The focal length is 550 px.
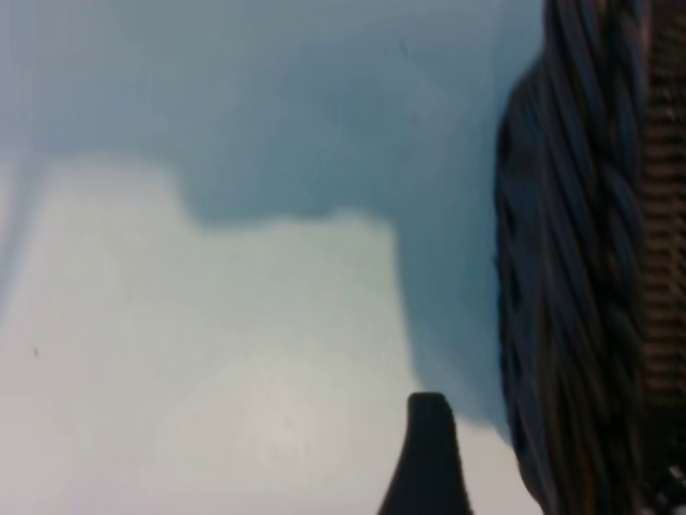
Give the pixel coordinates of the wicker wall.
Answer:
(588, 269)

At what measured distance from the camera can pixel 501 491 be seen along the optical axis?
184 mm
